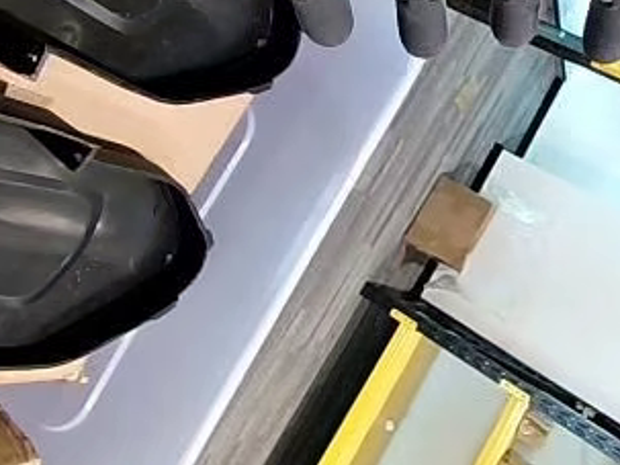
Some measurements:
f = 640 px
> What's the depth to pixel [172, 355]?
Around 49.1 cm.
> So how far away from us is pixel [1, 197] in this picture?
Around 32.0 cm.
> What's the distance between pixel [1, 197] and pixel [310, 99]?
Around 21.2 cm.
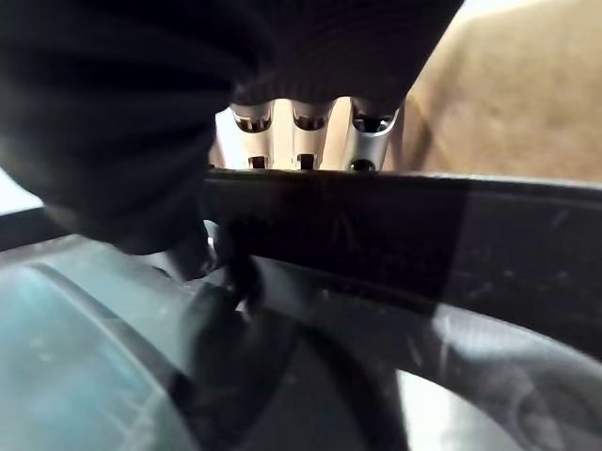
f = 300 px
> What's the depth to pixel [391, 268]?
Around 10.3 cm.
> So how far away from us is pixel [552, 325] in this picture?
Around 8.4 cm.
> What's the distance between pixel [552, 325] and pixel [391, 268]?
Around 4.6 cm.
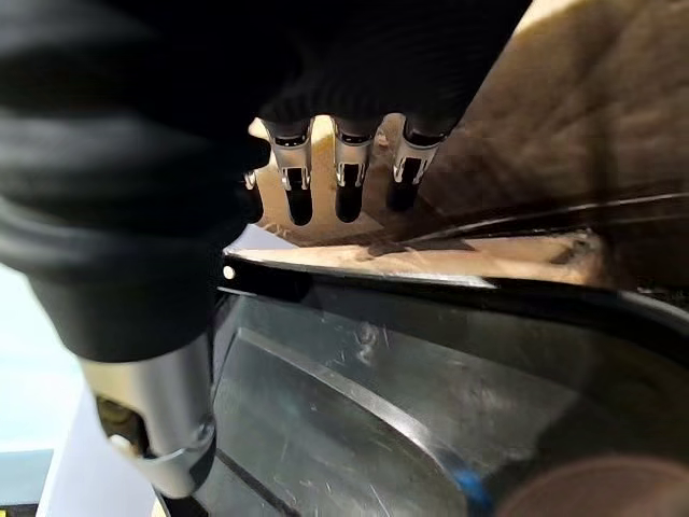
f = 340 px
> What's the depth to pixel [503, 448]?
Around 10.1 cm.
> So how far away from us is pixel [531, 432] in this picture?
Around 9.9 cm.
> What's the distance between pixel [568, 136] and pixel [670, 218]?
Around 6.4 cm.
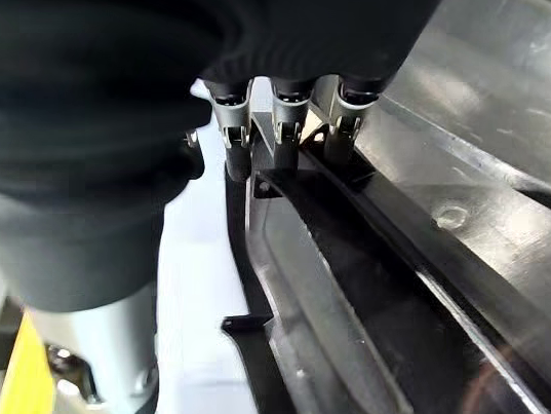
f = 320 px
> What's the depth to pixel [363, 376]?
Around 14.4 cm.
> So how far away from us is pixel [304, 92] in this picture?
Around 12.7 cm.
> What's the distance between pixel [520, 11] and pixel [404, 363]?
Around 14.9 cm.
